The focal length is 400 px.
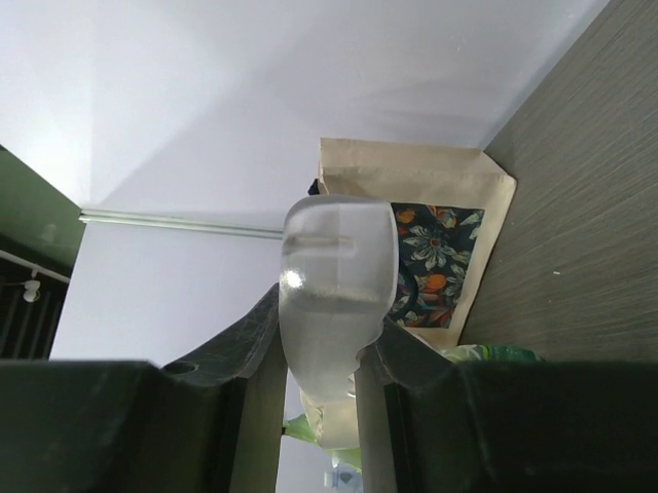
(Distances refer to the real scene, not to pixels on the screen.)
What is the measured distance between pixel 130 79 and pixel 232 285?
0.662 meters

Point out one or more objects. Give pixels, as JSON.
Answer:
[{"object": "clear scoop", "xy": [337, 267]}]

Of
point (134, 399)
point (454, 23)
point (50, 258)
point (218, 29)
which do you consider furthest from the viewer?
point (50, 258)

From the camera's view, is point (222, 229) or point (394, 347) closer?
point (394, 347)

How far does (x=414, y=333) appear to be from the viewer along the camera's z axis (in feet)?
2.260

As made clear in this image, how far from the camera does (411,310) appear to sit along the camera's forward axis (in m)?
0.666

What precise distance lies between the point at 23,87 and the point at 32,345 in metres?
2.341

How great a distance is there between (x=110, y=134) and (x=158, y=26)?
1.087 feet

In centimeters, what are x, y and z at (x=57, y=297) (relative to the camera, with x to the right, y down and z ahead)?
(-177.3, 33.2, 258.3)

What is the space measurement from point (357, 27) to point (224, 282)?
0.843 m

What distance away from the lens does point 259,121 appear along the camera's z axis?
0.695 m

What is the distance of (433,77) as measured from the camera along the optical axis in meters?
0.557

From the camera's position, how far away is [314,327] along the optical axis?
96 millimetres

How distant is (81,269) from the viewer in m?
1.136

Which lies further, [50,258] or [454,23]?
[50,258]

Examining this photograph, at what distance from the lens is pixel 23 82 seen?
63.9 cm

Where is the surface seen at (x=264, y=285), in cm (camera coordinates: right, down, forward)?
(-19.1, 11.3, 116.9)

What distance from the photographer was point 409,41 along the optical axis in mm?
500
